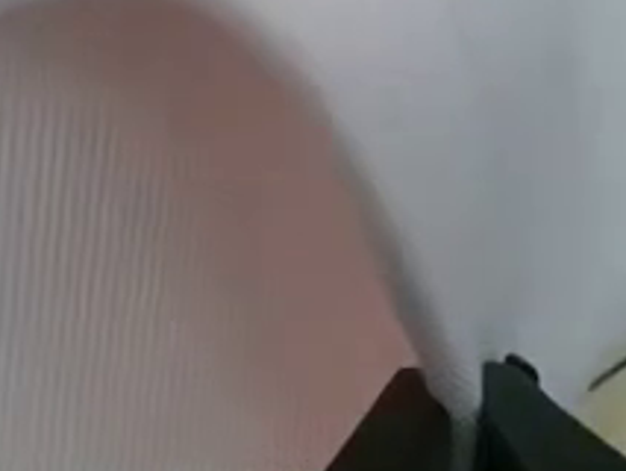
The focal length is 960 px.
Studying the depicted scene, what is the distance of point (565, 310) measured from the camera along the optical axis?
12.4cm

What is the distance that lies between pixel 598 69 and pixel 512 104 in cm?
2.3

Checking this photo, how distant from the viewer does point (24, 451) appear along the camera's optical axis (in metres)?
0.140

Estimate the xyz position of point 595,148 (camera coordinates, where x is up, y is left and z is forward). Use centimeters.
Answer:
(1.2, -4.0, 13.1)

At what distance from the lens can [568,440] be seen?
82 millimetres

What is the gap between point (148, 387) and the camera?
0.138 metres

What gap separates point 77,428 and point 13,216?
0.110 ft

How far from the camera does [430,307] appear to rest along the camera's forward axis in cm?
10.0

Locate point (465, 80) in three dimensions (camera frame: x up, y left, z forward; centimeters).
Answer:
(1.8, -1.8, 11.1)

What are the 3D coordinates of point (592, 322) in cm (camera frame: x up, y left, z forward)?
(-1.2, -3.9, 13.1)

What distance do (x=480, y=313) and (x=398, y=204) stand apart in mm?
17

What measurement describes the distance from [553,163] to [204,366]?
0.184 feet

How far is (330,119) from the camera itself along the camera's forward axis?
0.319 ft

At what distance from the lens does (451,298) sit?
0.102 meters

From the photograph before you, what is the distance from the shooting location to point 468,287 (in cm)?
10.5

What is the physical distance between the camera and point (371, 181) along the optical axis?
9.8 centimetres

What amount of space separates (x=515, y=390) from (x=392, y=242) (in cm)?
2.0
